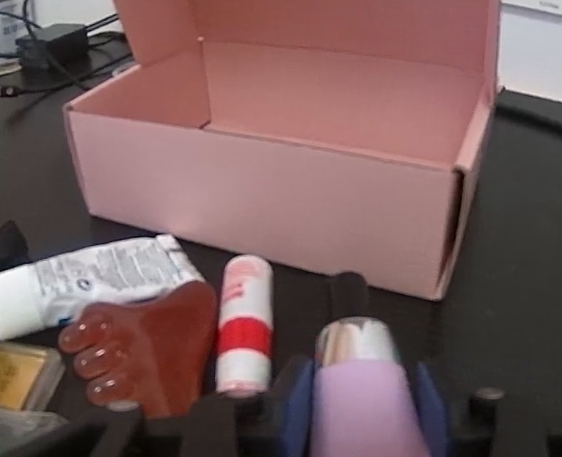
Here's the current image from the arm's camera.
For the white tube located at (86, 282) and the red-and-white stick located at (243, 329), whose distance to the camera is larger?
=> The white tube.
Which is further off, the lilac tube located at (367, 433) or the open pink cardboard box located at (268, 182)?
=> The open pink cardboard box.
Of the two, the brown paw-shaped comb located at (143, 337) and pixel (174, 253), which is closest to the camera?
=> The brown paw-shaped comb located at (143, 337).
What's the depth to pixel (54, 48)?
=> Around 18.6 inches.
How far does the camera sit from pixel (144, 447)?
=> Around 3.4 inches.
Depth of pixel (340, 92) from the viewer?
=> Around 11.3 inches.
